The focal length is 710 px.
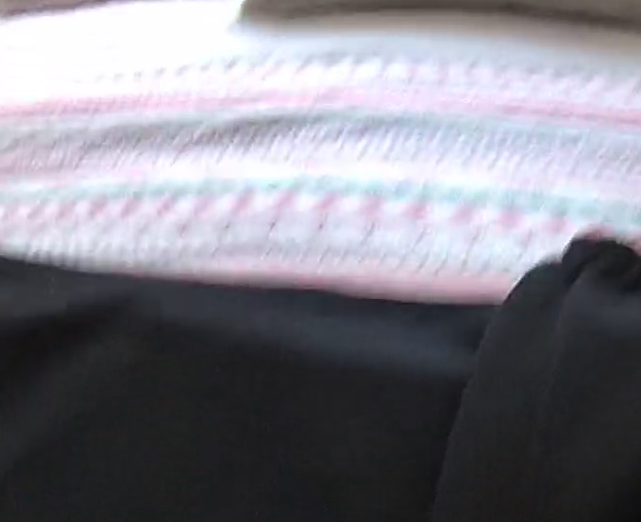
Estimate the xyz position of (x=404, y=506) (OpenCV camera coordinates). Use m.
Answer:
(0.028, 0.086, 0.239)

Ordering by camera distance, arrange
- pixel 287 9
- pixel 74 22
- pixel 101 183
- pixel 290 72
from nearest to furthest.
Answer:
pixel 101 183, pixel 290 72, pixel 287 9, pixel 74 22

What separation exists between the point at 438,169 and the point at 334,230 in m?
0.101

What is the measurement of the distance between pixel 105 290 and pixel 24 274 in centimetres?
6.7

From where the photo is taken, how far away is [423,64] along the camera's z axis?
0.686m

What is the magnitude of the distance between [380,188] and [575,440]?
260 mm

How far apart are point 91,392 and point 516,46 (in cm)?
60.7

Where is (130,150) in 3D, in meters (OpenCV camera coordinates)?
(-0.158, -0.093, 0.569)

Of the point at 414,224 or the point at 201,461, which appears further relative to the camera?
the point at 414,224

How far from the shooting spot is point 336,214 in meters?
0.433

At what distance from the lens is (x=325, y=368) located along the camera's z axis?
0.292 m

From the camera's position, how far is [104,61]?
84.6 centimetres

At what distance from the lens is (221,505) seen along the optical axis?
9.92 inches

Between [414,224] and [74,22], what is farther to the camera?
[74,22]

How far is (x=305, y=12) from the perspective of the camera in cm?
93.8

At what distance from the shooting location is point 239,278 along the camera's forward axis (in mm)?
383

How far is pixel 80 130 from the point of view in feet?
2.068
